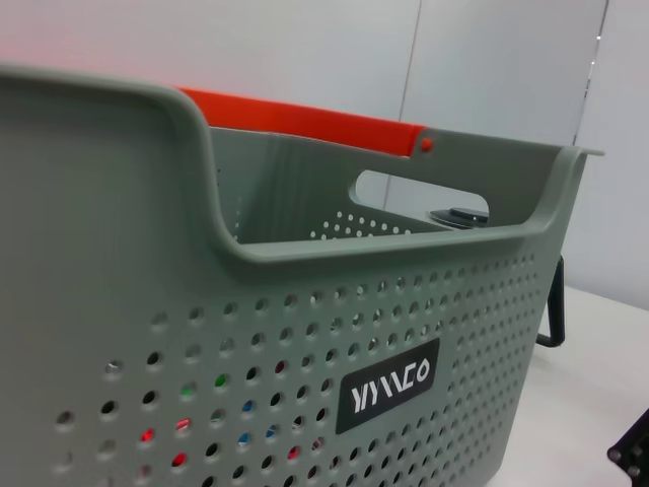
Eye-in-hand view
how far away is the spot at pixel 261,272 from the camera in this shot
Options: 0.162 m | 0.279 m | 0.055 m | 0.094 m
0.162 m
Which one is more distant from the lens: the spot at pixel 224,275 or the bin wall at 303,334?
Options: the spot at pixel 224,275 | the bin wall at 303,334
the bin wall at 303,334
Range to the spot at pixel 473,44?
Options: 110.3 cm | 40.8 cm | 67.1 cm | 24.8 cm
67.1 cm
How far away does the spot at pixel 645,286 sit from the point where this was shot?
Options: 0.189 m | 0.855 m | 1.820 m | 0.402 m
0.855 m
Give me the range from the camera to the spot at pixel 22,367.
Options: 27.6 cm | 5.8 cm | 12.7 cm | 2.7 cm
12.7 cm
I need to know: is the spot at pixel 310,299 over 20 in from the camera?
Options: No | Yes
No
